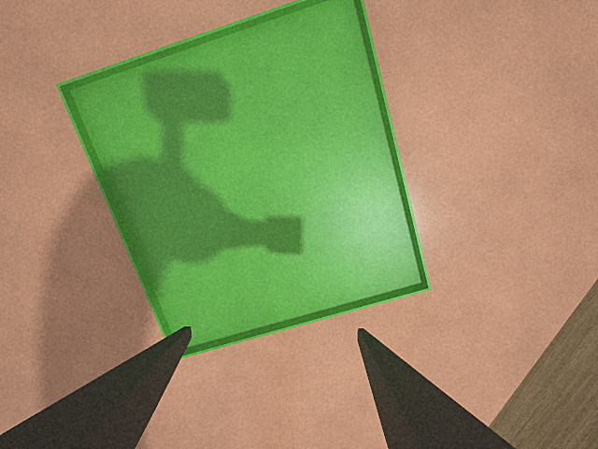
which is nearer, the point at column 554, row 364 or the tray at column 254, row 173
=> the tray at column 254, row 173
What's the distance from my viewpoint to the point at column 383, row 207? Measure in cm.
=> 23.5 centimeters
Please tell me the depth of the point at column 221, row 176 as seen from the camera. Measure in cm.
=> 23.2 centimeters
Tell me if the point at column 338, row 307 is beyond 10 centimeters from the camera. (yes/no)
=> yes
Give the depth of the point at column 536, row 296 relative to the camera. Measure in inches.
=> 9.9 inches
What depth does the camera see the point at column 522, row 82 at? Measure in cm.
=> 22.0 centimeters
